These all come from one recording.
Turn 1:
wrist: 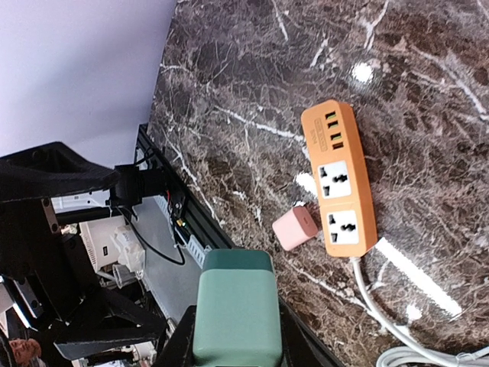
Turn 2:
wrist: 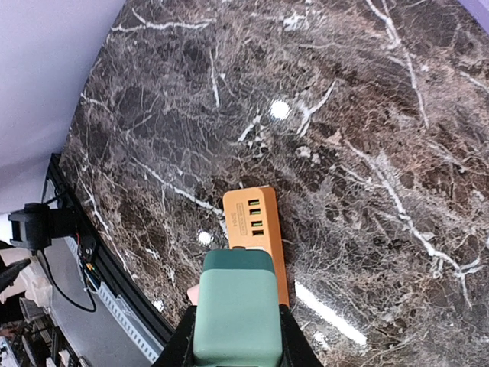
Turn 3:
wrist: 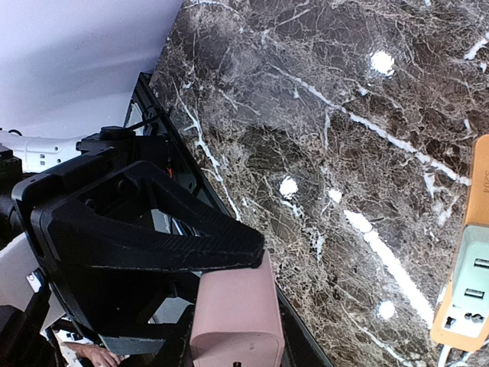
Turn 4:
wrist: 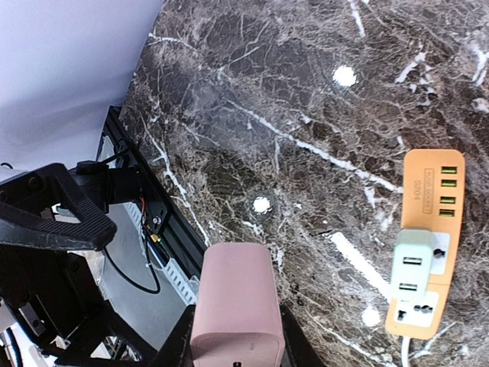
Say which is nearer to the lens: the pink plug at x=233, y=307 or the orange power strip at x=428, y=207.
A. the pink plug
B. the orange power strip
A
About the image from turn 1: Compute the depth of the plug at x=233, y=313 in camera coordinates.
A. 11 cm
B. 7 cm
B
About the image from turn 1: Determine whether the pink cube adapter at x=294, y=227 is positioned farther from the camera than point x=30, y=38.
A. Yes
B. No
B
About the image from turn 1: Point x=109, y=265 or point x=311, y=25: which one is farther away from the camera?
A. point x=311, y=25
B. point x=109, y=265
B
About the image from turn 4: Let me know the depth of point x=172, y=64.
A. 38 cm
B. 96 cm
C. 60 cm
A
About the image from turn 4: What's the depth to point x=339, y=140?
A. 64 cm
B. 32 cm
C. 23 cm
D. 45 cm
C
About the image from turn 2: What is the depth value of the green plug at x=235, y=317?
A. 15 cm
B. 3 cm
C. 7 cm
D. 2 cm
C
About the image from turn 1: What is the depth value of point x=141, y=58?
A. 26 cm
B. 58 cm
B
